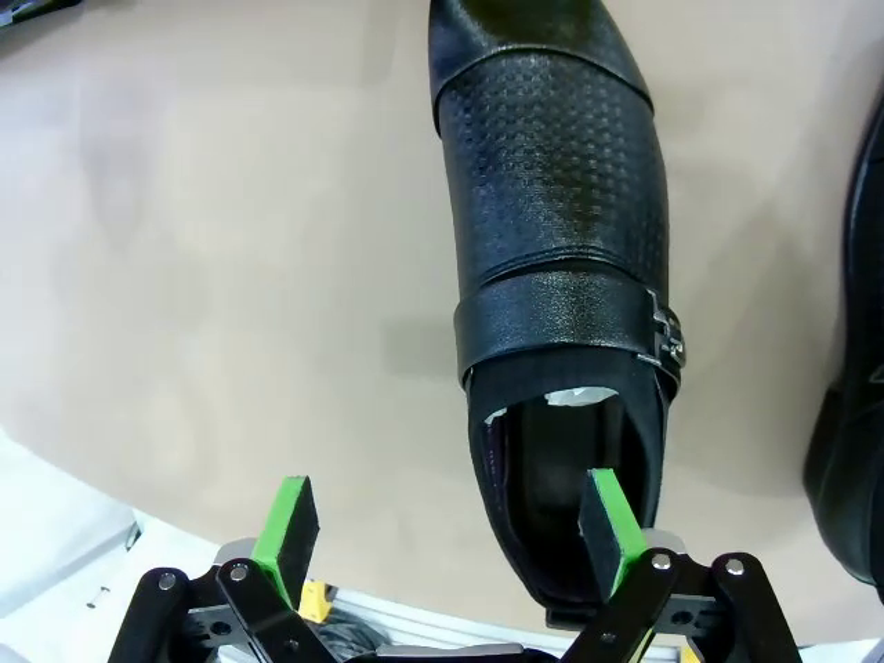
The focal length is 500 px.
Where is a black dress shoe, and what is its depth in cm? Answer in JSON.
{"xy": [572, 346], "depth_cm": 13.3}
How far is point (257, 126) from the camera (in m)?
0.223
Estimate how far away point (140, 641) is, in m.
0.070
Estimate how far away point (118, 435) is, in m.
0.337
